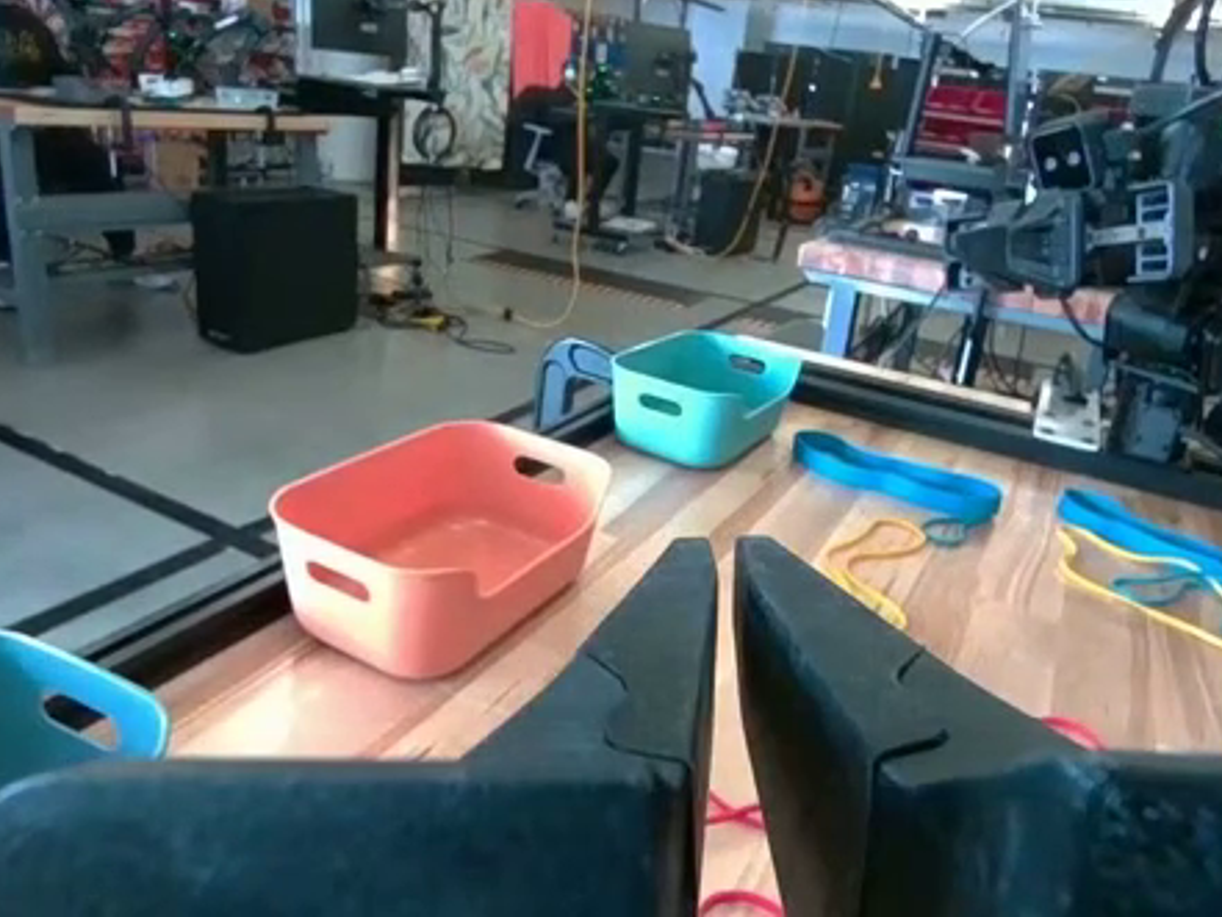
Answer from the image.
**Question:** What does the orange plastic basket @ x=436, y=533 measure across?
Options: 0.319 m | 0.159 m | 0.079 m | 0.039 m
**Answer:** 0.159 m

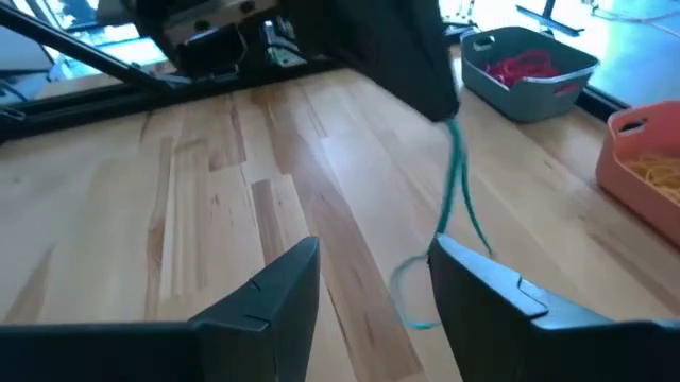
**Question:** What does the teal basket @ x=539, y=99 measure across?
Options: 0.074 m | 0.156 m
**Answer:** 0.156 m

